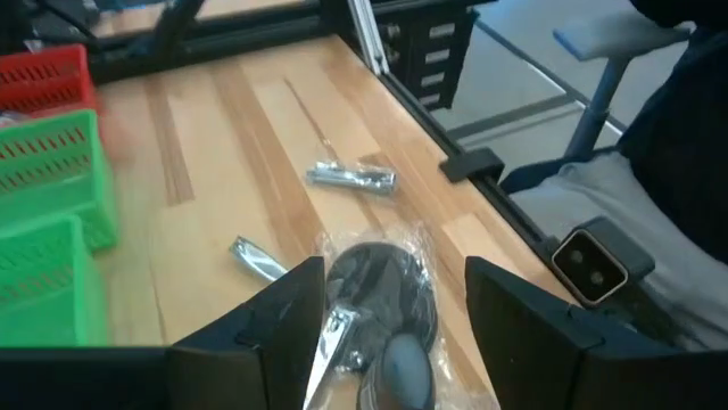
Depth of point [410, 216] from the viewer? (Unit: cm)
31.4 cm.

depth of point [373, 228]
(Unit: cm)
30.5 cm.

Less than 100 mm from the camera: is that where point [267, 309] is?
Yes.

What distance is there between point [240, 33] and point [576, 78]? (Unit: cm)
191.0 cm.

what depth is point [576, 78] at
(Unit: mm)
1860 mm.

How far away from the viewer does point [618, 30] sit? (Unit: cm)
61.9 cm.

